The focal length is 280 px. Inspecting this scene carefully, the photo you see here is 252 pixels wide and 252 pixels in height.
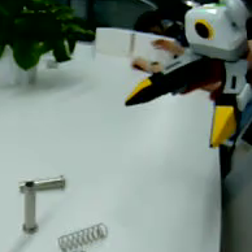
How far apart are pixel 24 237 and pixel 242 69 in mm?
322

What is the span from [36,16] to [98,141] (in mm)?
400

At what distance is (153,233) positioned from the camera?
1.005 ft

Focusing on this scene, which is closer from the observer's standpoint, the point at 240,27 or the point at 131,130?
the point at 240,27

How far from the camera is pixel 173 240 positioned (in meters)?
0.300

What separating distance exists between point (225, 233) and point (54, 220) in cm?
25.7

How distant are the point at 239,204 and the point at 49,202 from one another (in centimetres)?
28.7

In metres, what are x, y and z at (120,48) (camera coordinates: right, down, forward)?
(-0.014, -0.471, 1.660)

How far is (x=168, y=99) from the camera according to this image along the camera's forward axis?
2.840 feet

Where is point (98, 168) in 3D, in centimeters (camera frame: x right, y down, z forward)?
(-4.2, 6.4, 41.5)

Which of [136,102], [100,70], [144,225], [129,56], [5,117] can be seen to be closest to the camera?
[144,225]

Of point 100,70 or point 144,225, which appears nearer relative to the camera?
point 144,225

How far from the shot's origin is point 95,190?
36.0 cm

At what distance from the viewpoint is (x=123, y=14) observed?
5.851 meters

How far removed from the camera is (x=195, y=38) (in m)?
0.356

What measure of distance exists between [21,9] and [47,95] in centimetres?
25.1

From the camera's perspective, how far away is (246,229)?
0.344 meters

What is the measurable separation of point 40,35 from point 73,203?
535 millimetres

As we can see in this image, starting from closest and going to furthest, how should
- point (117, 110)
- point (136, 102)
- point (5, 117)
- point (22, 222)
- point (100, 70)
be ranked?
point (22, 222), point (136, 102), point (5, 117), point (117, 110), point (100, 70)

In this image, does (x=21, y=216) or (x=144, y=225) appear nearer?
(x=21, y=216)

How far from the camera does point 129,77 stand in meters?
1.064

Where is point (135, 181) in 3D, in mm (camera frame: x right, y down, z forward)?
(16, 79, 401)

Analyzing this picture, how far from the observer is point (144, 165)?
44.9cm
